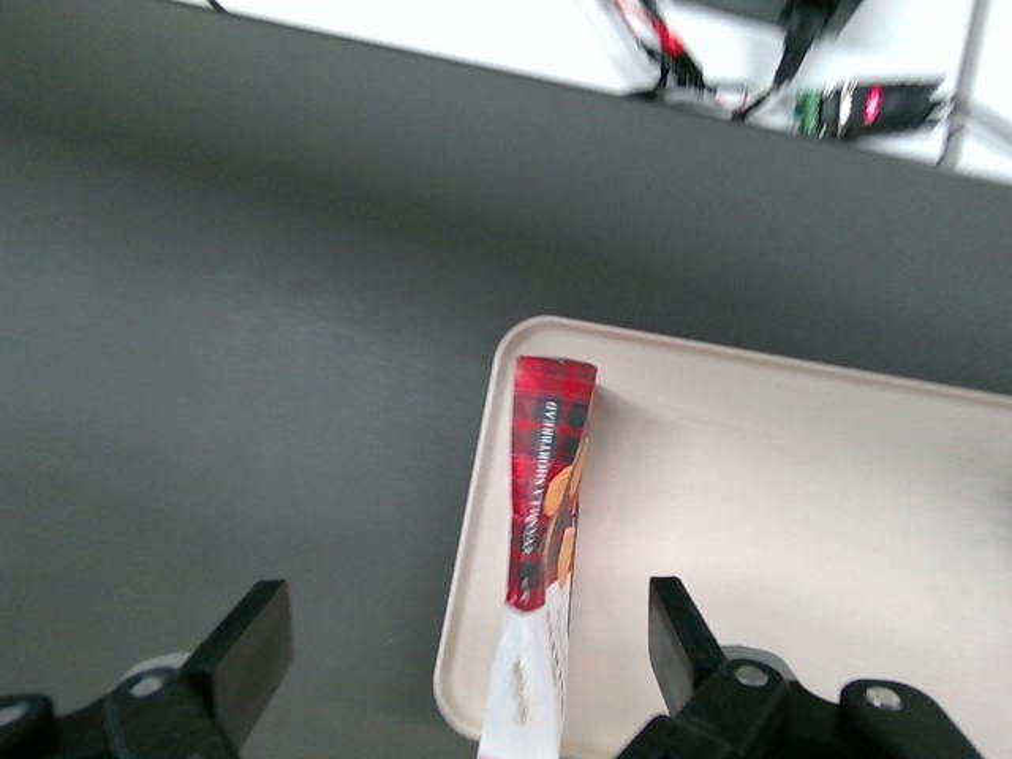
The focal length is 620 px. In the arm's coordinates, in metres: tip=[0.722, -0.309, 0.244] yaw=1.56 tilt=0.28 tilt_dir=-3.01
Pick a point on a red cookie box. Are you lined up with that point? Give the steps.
Red cookie box: pixel (541, 524)
Where the gripper would land: (506, 510)
Error right in the image ≈ 0.021 m
Error up in the image ≈ 0.002 m
Image right, in the arm's axes = (cos(yaw), sin(yaw)) = (cos(1.56), sin(1.56)) = (0.011, 1.000)
Image up, in the arm's axes = (-sin(yaw), cos(yaw)) = (-1.000, 0.011)
Move = error right * image right + error up * image up = 0.021 * (0.011, 1.000) + 0.002 * (-1.000, 0.011) = (-0.002, 0.021) m
Goal = tip + move = (0.722, -0.309) + (-0.002, 0.021) = (0.720, -0.288) m
Distance to move = sqrt((-0.002)^2 + 0.021^2) = 0.021 m
Lined up (within 0.02 m)? 0.021 >= 0.02, so no
